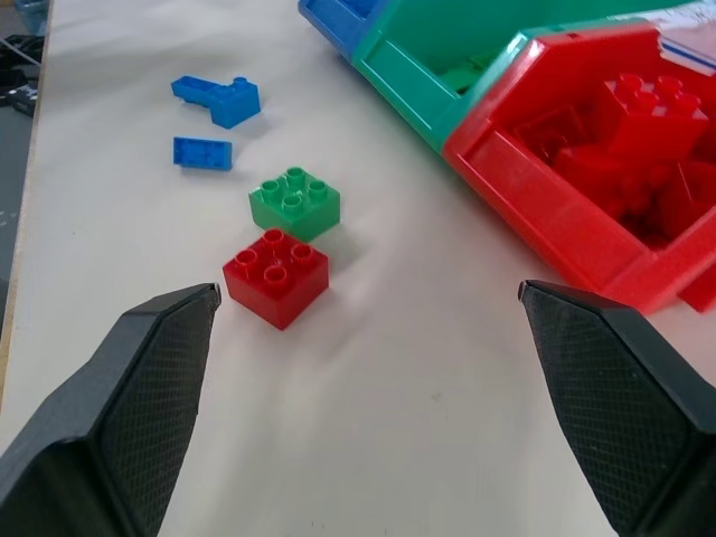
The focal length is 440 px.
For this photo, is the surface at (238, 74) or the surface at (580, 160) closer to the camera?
surface at (580, 160)
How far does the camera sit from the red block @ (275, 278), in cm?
17.2
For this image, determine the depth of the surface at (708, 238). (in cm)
13.1
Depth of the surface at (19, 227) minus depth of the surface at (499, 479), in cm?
8.2
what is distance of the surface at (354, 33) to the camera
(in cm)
29.3
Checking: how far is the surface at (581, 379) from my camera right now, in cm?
7.8
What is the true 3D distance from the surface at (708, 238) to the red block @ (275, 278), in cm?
14.4
